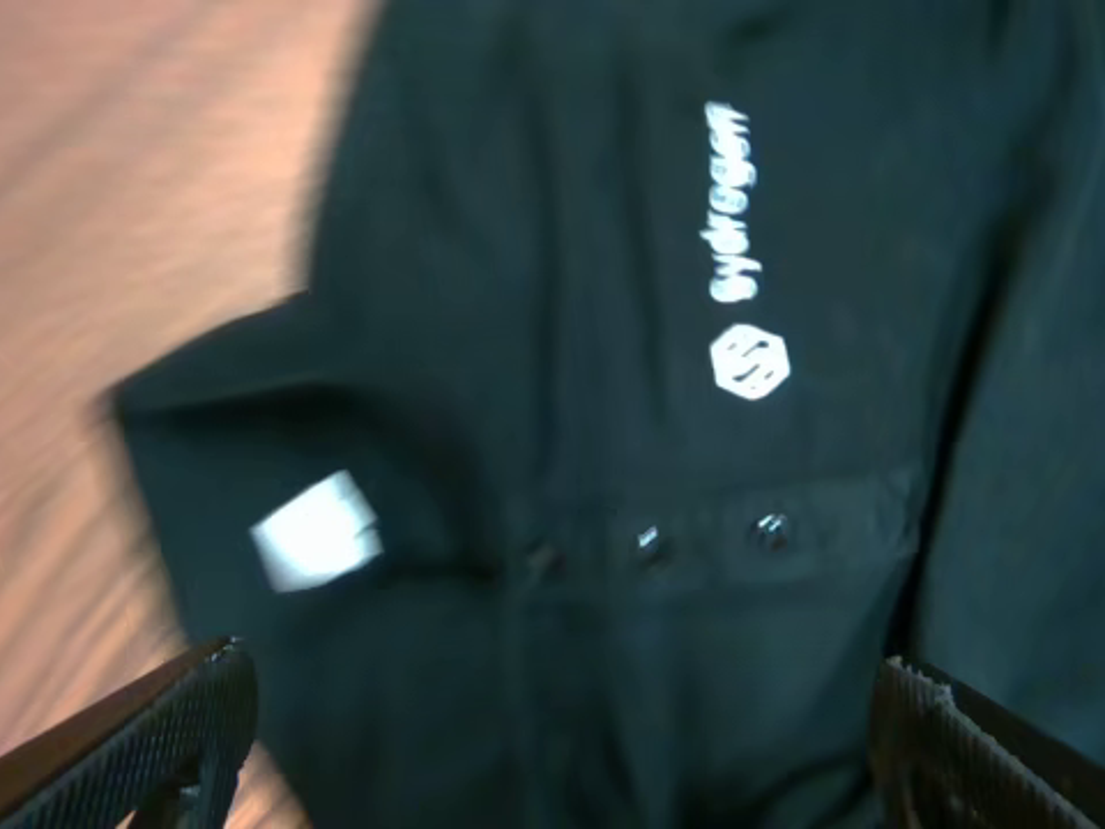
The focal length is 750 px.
If this photo were printed on thin paper and viewed from the front, which side would the white tag seen at (318, 540) be on, right or left?
left
Would a gripper nudging the dark fabric seen at (1014, 457) straight to the image's closest side edge push it right or left?
right
